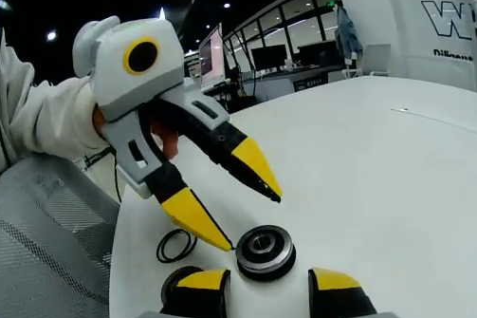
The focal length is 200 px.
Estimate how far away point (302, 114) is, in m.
0.453
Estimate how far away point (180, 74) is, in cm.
13.8
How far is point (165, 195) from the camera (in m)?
0.115
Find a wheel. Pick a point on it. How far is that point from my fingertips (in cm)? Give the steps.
Where the fingertips would meet: pixel (269, 268), depth ~ 12.5 cm
Wheel: pixel (266, 252), depth ~ 12.8 cm
Ahead = object depth - fingertip depth = 12.8 - 12.5 = 0.3 cm
Right of the fingertips ~ -0.2 cm
Down from the fingertips ~ -1.1 cm
Total distance = sqrt(ahead**2 + right**2 + down**2) = sqrt(0.3**2 + (-0.2)**2 + (-1.1)**2) = 1.2 cm
